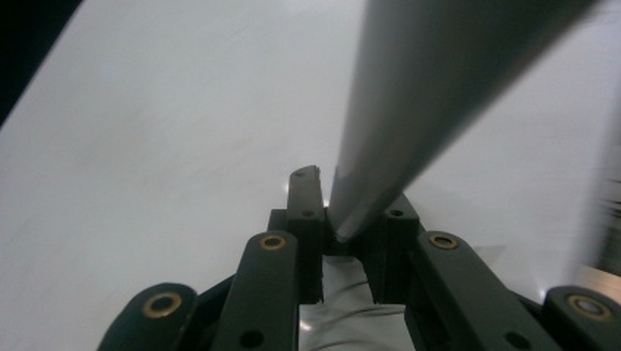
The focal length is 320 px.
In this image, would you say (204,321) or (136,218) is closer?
(204,321)

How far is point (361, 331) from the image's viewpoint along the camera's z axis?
104 mm

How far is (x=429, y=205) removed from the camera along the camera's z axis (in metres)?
0.109

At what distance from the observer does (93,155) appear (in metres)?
0.203

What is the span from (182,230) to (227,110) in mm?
64

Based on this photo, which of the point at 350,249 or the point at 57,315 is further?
the point at 57,315

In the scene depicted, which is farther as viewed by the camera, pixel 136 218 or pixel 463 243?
pixel 136 218

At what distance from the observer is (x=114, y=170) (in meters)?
0.188

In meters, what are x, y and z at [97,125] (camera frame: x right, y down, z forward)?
(-0.143, -0.034, 0.213)

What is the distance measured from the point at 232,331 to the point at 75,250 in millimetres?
179

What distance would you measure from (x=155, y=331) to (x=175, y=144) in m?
0.140

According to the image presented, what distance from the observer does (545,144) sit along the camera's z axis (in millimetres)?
102

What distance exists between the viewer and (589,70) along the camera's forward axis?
104 mm

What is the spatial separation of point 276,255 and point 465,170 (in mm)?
75

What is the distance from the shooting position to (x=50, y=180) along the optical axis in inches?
8.43

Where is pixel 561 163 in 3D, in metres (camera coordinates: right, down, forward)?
(0.079, -0.004, 0.099)

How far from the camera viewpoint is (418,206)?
111 millimetres

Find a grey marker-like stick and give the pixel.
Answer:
(409, 110)
